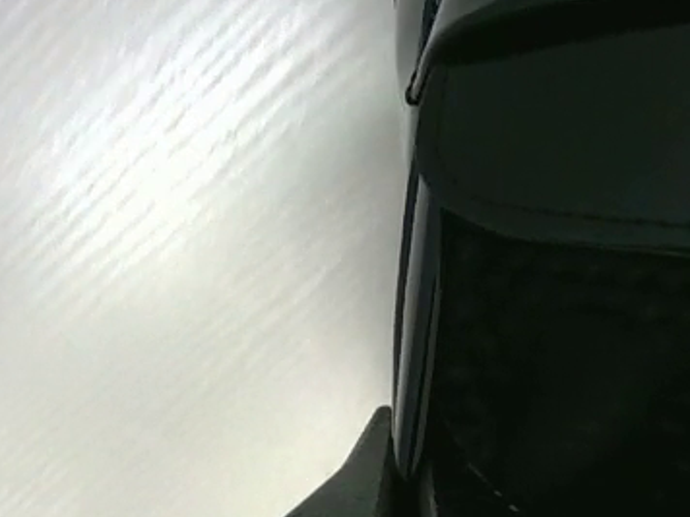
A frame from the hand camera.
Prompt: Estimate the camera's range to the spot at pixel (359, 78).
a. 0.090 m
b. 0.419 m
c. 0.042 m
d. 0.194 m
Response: d

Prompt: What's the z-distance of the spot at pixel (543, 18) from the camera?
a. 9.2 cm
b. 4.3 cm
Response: a

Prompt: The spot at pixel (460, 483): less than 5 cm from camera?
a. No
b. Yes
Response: a

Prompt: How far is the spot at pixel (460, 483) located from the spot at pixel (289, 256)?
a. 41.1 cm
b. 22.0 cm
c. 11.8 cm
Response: c

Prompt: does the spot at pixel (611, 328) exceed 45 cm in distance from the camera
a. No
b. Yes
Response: a

